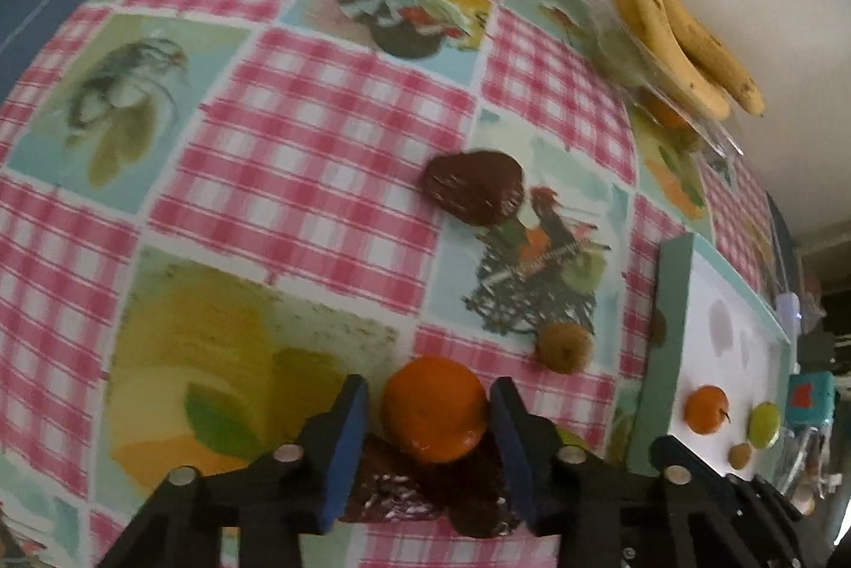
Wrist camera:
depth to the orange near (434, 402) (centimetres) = 11
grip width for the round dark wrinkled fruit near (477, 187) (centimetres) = 4
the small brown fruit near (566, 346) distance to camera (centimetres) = 15
